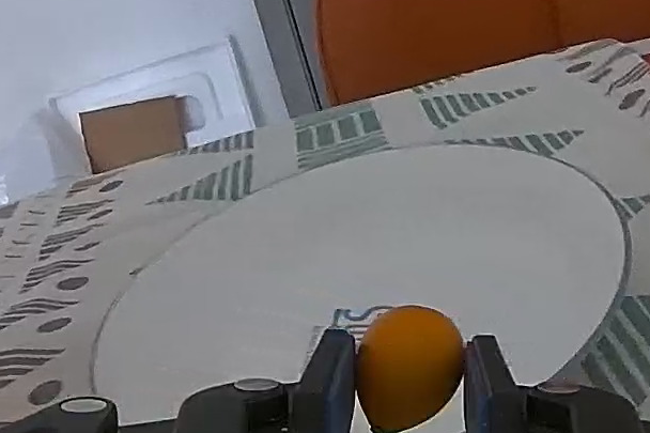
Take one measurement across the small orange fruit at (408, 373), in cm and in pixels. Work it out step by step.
Physical span ≈ 2.0 cm
Opposite edges: (406, 430), (412, 306)
Span in the image = √((412 - 406)² + (430 - 306)²) = 124 px
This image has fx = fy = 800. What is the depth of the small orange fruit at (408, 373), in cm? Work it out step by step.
Distance from the camera = focal length × physical span / span in the image = 800 × 2.0 / 124 = 12.9 cm
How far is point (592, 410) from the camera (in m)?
0.093
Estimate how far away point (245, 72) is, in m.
1.771
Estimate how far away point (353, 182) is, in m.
0.380
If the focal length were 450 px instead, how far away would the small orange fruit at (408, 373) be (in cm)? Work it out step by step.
Distance from the camera = focal length × physical span / span in the image = 450 × 2.0 / 124 = 7.3 cm
